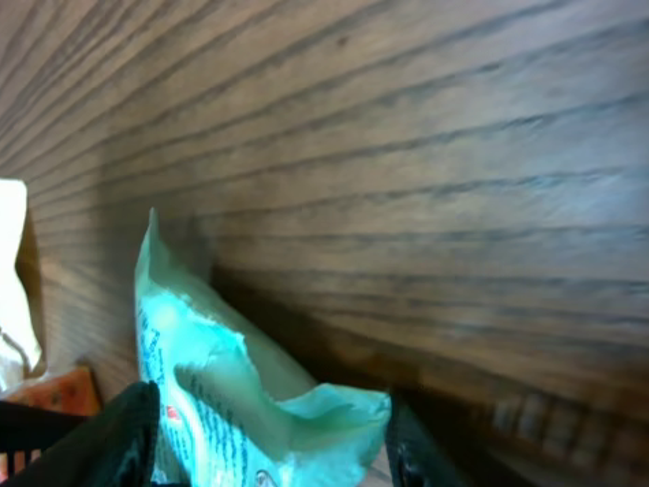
[request] whats the distance gripper tips -> the snack bag at (x=267, y=431)
[reply] Around 8 millimeters.
